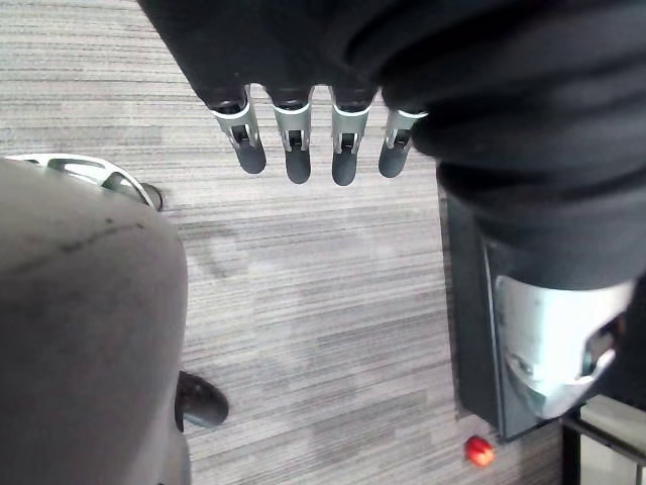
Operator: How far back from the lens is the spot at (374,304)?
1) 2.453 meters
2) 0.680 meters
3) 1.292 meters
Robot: 2) 0.680 meters
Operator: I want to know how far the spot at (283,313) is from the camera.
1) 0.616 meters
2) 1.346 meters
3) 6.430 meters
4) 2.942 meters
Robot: 1) 0.616 meters
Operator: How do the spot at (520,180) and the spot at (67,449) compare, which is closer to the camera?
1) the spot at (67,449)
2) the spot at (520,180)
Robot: 2) the spot at (520,180)
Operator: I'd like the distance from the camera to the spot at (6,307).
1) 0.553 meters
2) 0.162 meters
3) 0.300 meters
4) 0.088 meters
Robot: 4) 0.088 meters
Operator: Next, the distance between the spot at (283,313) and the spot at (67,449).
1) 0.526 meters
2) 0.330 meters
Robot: 1) 0.526 meters
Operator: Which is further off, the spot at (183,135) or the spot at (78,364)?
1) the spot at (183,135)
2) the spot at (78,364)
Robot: 1) the spot at (183,135)
